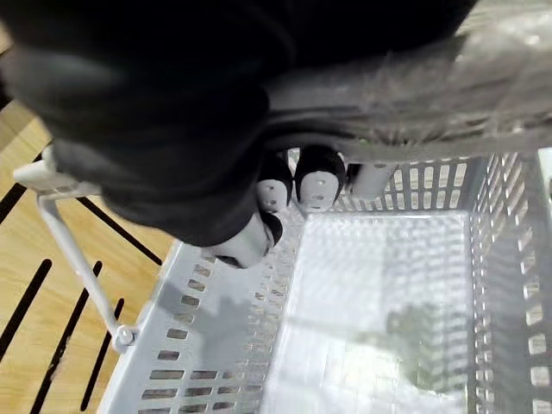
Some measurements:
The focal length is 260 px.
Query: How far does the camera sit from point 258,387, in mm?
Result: 291 millimeters.
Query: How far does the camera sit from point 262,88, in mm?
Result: 63 millimeters.
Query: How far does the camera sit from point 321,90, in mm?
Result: 63 millimeters.
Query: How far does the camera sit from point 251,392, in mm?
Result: 282 millimeters.
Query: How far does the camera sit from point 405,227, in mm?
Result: 331 millimeters.
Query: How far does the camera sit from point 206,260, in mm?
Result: 217 millimeters.
